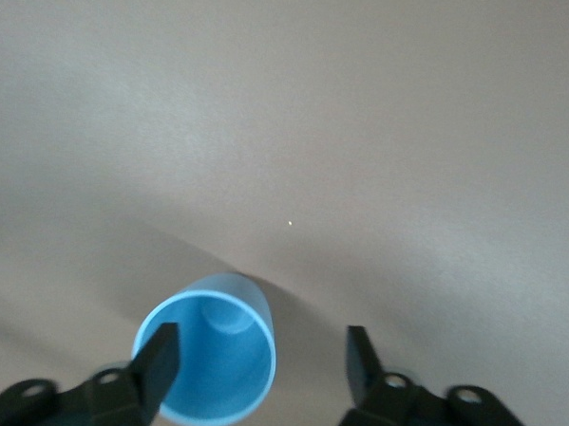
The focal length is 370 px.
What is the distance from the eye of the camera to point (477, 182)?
302mm

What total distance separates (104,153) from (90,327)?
146 millimetres

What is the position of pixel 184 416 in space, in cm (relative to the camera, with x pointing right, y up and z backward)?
(-5.9, -12.1, -21.6)

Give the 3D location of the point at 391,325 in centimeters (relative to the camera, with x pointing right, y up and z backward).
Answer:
(9.0, -9.5, -30.8)

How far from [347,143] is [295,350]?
0.582 ft

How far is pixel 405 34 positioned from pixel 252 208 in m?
0.187

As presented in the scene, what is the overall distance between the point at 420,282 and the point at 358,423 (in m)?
0.238

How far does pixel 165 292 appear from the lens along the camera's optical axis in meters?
0.305

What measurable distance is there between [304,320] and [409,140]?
0.172m

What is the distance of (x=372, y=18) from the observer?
0.294 metres

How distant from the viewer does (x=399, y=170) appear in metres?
0.301

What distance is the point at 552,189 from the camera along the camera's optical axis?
0.303m

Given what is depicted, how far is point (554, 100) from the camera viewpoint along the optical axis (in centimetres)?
29.9

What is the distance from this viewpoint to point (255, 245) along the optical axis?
0.304 meters

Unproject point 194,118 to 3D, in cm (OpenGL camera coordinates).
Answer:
(-7.3, 7.7, -29.7)

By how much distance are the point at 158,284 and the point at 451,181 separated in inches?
10.12

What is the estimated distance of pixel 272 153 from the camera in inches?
11.79

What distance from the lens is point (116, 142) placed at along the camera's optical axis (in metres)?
0.298
